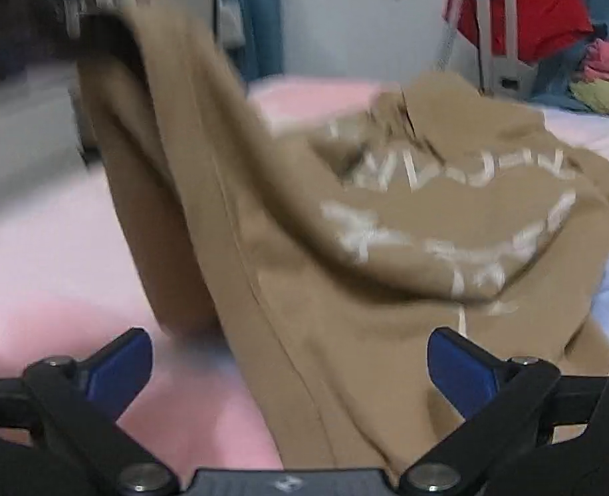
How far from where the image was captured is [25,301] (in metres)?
0.312

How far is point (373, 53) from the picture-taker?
171.6cm

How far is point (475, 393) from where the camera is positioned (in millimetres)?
104

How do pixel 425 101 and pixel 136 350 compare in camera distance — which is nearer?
pixel 136 350

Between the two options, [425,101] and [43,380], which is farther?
[425,101]

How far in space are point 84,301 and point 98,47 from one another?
224 mm

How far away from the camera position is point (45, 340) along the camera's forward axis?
10.86 inches

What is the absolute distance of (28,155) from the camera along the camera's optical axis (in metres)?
1.078

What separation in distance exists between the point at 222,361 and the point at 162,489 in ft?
0.641

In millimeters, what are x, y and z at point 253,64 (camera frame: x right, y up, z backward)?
(-203, 734, -1890)

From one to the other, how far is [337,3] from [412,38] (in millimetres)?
323

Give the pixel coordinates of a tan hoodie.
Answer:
(416,231)

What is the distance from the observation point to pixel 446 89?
0.515 m

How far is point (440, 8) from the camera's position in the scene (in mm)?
1511

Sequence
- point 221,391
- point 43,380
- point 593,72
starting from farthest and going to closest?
point 593,72 > point 221,391 > point 43,380

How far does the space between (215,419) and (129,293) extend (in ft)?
0.438

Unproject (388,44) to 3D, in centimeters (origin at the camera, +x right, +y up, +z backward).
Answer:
(30.9, 73.4, -167.0)

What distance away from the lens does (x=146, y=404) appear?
0.744ft
